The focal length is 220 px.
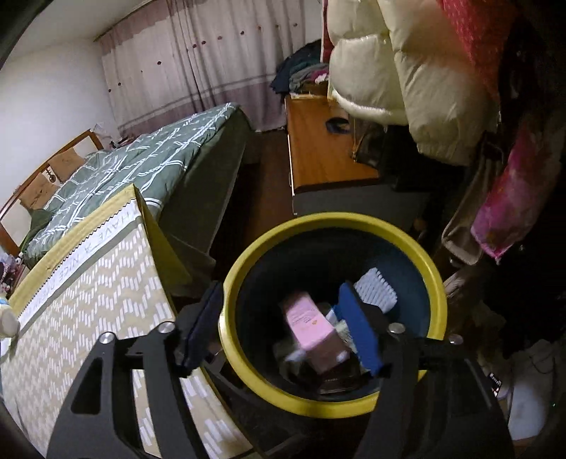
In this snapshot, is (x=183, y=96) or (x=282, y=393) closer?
(x=282, y=393)

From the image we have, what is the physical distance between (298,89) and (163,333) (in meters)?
2.045

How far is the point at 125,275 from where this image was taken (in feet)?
0.635

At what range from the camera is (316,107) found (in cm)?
119.8

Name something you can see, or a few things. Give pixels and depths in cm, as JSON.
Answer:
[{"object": "yellow-rimmed bin", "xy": [437, 282], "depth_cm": 17.5}]

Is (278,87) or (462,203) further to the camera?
(278,87)

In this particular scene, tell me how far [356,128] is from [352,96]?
307 mm

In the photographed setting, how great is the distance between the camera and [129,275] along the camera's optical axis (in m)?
0.192

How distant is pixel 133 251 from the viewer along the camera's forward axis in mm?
215

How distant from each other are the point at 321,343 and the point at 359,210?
45.4 centimetres

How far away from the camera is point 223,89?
7.499 ft

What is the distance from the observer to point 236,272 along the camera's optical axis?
233 millimetres

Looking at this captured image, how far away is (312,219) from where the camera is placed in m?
0.274

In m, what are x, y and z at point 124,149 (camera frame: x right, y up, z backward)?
(-1.552, 0.811, -1.632)

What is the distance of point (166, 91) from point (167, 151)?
2.108m

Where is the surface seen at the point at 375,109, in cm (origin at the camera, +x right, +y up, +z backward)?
(13.5, 17.3, -25.3)

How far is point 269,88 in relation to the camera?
7.429ft

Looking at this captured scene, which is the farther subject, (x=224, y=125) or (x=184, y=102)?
(x=184, y=102)
